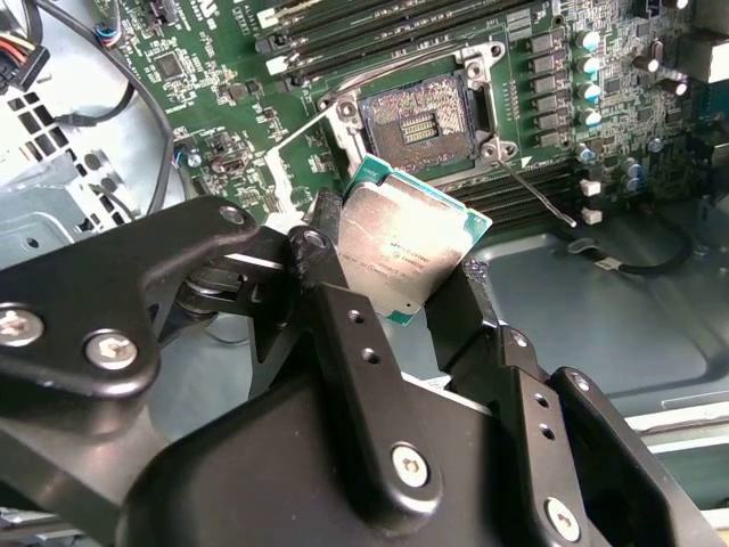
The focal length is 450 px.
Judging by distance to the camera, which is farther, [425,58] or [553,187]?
[553,187]

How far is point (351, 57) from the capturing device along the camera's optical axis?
0.236m

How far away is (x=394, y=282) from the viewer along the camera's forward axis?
150 millimetres

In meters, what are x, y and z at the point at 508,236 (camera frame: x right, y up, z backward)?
(0.097, 0.023, -0.300)

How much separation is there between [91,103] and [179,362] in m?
0.173

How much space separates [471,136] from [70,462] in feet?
0.809

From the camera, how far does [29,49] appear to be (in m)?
0.210

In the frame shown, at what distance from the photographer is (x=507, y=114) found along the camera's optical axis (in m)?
0.253

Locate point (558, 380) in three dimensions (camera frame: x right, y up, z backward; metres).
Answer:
(0.046, -0.026, -0.105)

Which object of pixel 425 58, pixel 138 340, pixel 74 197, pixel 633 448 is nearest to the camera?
pixel 138 340

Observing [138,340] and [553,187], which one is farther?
[553,187]

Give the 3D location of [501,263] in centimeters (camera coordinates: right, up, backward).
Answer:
(9.1, 0.5, -29.5)

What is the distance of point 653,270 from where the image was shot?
0.795ft

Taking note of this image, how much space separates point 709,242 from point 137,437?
0.929ft

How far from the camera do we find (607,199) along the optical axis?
282 millimetres

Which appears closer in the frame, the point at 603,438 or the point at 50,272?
the point at 50,272

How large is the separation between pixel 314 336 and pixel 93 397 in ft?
0.128

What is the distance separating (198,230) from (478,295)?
0.261ft

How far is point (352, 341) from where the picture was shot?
81mm

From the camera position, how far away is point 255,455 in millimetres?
61

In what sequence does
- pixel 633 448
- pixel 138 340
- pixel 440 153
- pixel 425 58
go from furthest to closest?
pixel 440 153 → pixel 425 58 → pixel 633 448 → pixel 138 340

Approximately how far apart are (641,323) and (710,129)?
118mm

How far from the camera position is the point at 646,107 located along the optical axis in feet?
0.818
